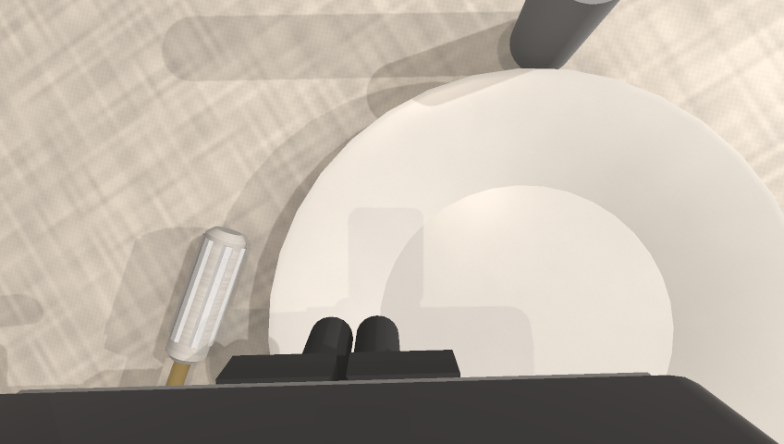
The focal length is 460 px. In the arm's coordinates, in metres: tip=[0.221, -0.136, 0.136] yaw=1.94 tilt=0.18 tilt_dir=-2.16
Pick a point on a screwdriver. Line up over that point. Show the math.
Screwdriver: at (203, 300)
Where the gripper would land: (381, 296)
Error right in the image ≈ -0.077 m
Error up in the image ≈ 0.002 m
Image right, in the arm's axes = (cos(yaw), sin(yaw)) = (cos(1.94), sin(1.94)) = (-0.361, 0.933)
Image up, in the arm's axes = (-sin(yaw), cos(yaw)) = (-0.933, -0.361)
Move = error right * image right + error up * image up = -0.077 * (-0.361, 0.933) + 0.002 * (-0.933, -0.361) = (0.026, -0.073) m
Goal = tip + move = (0.221, -0.136) + (0.026, -0.073) = (0.247, -0.209) m
Length of the move = sqrt(0.026^2 + (-0.073)^2) = 0.077 m
Already lined up (within 0.02 m)? 0.077 >= 0.02, so no
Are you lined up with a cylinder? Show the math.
Cylinder: at (555, 30)
Where the gripper would land: (381, 296)
Error right in the image ≈ 0.069 m
Error up in the image ≈ 0.100 m
Image right, in the arm's axes = (cos(yaw), sin(yaw)) = (cos(1.94), sin(1.94)) = (-0.361, 0.933)
Image up, in the arm's axes = (-sin(yaw), cos(yaw)) = (-0.933, -0.361)
Move = error right * image right + error up * image up = 0.069 * (-0.361, 0.933) + 0.100 * (-0.933, -0.361) = (-0.118, 0.028) m
Goal = tip + move = (0.221, -0.136) + (-0.118, 0.028) = (0.103, -0.108) m
Length of the move = sqrt((-0.118)^2 + 0.028^2) = 0.121 m
Lined up (within 0.02 m)? 0.121 >= 0.02, so no
